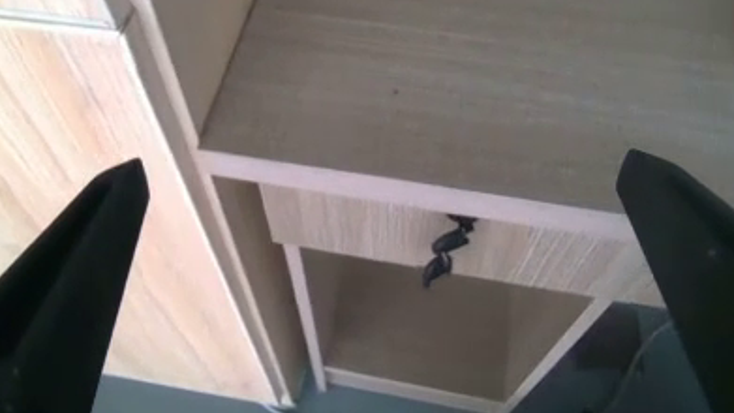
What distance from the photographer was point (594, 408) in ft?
3.382

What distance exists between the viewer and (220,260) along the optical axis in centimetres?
51.4

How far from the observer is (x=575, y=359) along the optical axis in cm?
106.8

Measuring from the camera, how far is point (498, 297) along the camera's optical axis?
993 mm

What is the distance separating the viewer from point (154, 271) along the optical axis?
1.793 feet

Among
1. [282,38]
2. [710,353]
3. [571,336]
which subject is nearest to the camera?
[710,353]

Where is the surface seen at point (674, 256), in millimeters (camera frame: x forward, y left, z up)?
(114, -55, -9)

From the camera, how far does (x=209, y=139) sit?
0.396 m

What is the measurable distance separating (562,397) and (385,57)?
79.8 cm

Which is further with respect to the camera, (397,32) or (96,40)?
(397,32)

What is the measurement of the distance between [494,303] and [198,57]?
730 millimetres

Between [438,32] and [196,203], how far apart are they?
0.703 feet

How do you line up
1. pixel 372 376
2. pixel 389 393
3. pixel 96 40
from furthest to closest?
pixel 389 393
pixel 372 376
pixel 96 40

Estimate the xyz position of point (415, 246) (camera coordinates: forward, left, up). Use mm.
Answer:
(480, -37, -31)

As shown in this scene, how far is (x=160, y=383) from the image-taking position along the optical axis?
948 mm

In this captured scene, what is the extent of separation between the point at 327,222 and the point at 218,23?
0.553ft

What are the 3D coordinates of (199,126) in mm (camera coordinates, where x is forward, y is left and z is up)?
(392, 109, 52)

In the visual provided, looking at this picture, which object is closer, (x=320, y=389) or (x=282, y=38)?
(x=282, y=38)

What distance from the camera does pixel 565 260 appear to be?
1.525 ft

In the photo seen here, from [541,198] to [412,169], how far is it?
8.0 cm

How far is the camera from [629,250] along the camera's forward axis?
43.8cm

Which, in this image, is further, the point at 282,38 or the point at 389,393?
the point at 389,393

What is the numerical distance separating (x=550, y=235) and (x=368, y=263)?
0.584 m
